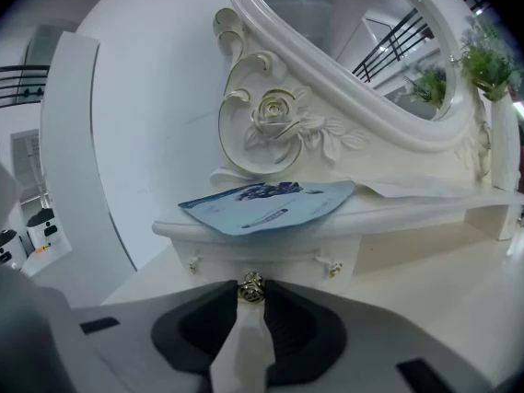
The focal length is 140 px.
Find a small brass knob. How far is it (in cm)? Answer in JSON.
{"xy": [250, 287], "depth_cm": 8.2}
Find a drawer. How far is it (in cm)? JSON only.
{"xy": [266, 261], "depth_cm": 8.9}
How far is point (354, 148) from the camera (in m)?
0.153
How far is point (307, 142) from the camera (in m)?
0.165
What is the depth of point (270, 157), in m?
0.184
